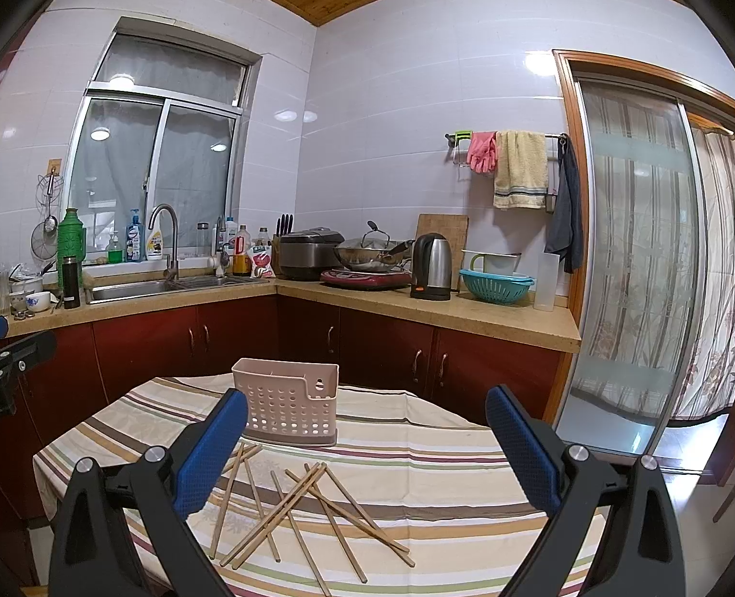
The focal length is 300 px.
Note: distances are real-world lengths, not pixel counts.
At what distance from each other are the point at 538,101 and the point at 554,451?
1.52 meters

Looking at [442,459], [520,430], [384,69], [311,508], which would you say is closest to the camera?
[520,430]

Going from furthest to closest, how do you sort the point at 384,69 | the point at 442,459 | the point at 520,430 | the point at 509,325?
the point at 384,69 → the point at 509,325 → the point at 442,459 → the point at 520,430

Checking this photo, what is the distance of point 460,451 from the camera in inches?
19.00

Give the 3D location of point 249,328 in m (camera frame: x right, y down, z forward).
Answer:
(-0.478, 0.120, 1.126)

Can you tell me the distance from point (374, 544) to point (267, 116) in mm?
2117

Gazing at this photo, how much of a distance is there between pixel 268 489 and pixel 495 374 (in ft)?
2.06

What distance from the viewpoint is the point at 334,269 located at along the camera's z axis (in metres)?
1.30

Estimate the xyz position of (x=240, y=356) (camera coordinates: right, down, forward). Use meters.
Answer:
(-0.515, 0.233, 1.101)

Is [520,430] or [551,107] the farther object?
[551,107]

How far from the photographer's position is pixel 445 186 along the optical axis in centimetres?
132.5

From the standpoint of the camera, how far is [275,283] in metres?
1.23

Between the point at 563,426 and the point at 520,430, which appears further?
the point at 563,426

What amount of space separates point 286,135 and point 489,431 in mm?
2030

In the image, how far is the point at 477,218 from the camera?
1.25 m

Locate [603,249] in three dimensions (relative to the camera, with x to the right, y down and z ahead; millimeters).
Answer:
(1125, -246, 1061)

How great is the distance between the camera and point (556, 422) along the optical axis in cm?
124.1

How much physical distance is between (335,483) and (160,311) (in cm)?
79.6

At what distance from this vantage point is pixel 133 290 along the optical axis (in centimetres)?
90.3

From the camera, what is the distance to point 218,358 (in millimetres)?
1010

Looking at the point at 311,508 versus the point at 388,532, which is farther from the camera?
the point at 311,508

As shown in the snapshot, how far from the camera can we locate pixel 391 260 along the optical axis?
120.9 centimetres

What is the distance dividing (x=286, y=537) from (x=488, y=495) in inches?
12.10
